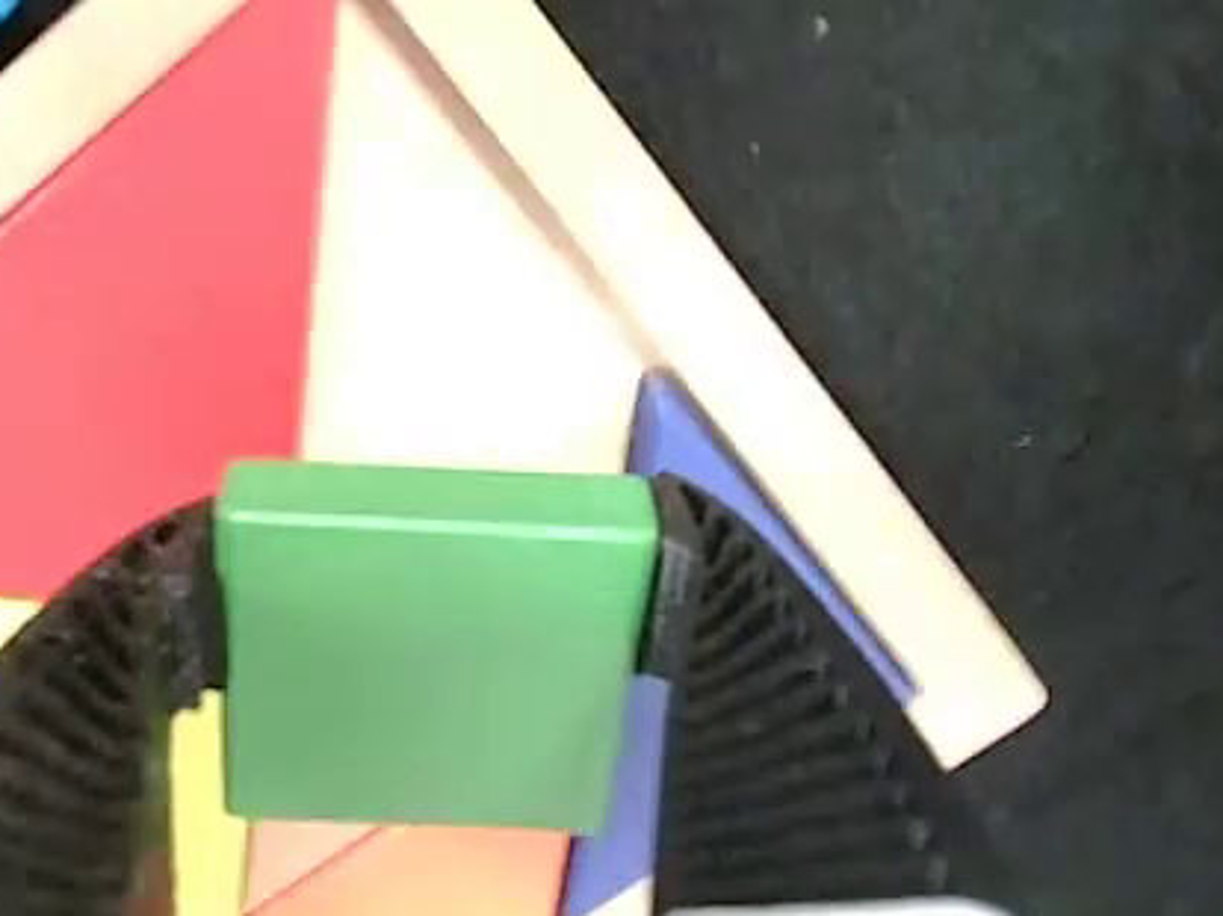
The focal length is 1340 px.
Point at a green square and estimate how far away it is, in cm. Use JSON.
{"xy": [432, 639], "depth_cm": 12.3}
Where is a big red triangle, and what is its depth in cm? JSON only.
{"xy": [69, 361], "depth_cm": 13.7}
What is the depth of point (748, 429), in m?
0.141
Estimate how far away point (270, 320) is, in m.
0.136
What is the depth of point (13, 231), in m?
0.132
